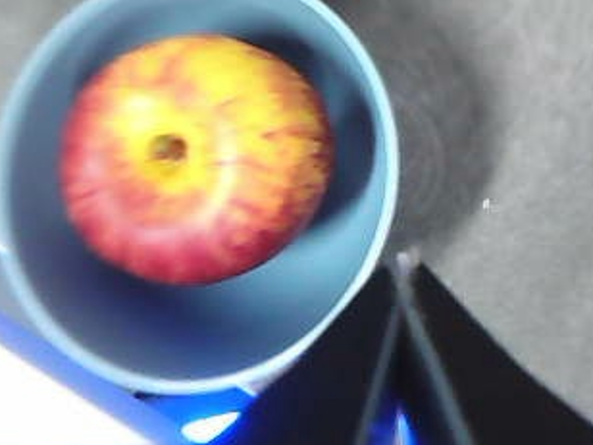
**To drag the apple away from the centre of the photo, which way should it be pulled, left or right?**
left

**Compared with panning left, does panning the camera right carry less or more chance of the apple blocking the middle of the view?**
less

